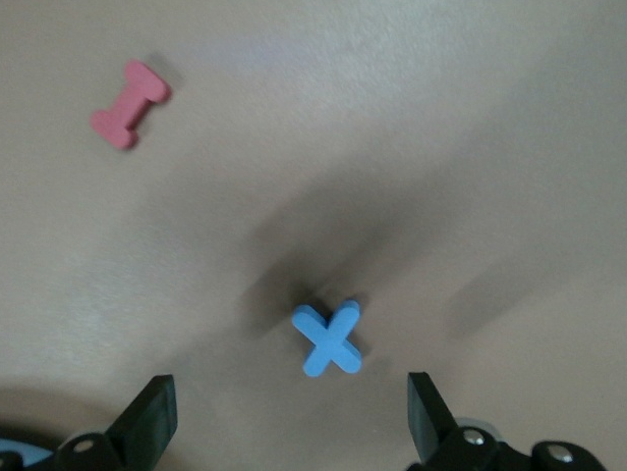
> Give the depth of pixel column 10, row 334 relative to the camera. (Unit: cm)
about 18.5 cm
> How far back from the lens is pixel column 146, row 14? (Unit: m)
about 0.148 m
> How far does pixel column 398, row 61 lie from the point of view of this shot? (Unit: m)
about 0.148 m
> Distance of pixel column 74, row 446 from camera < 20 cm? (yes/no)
yes
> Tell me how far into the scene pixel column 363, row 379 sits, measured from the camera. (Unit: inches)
about 7.1 in
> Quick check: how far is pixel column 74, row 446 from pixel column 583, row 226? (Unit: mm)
about 191 mm
